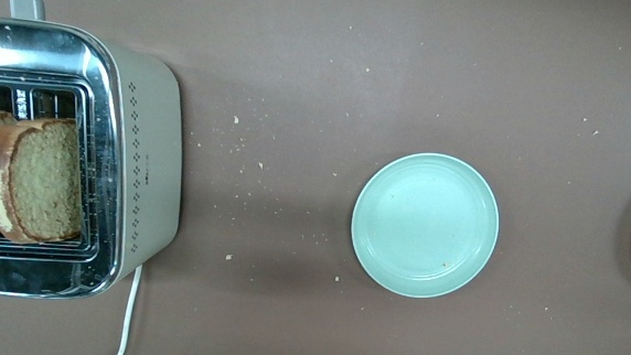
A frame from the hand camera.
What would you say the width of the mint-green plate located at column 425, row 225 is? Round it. I'd put it at 20 centimetres.
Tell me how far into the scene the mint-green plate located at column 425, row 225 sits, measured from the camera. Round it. Around 58 centimetres.
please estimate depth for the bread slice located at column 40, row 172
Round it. I'd estimate 35 centimetres.
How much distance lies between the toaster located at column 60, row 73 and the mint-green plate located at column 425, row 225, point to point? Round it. They're about 44 centimetres apart.
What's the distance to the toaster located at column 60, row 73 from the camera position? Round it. It's roughly 36 centimetres from the lens.
